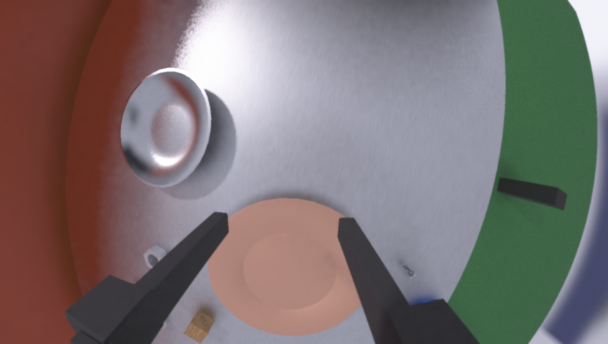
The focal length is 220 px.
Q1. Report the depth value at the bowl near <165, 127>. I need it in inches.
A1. 9.2 in

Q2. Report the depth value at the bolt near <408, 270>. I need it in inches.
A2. 9.8 in

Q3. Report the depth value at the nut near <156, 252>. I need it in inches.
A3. 9.3 in

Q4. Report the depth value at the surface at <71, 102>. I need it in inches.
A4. 9.9 in

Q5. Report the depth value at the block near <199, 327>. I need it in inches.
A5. 9.2 in

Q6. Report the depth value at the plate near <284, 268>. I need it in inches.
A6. 9.9 in

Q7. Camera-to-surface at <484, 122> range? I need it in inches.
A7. 9.4 in

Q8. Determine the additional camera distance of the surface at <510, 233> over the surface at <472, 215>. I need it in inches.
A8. 37.0 in

